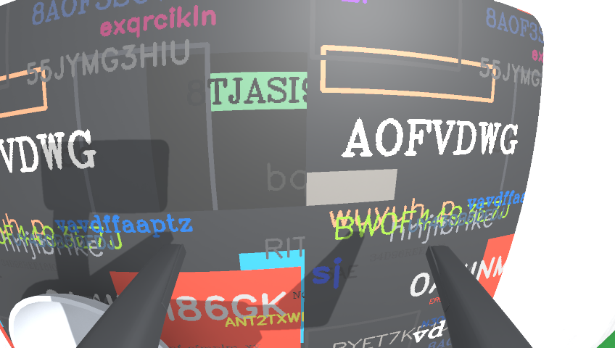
1. The surface at (22, 152) vs. the surface at (210, 234) — which is nearer the gripper? Answer in a sentence.
It's the surface at (210, 234) that's closer.
2. Along the approach direction, how far is the surface at (25, 205) past the fingertips in mm? Tell me briefly.
Approx. 12 mm.
3. The surface at (25, 205) left of the gripper? Yes or no?
yes
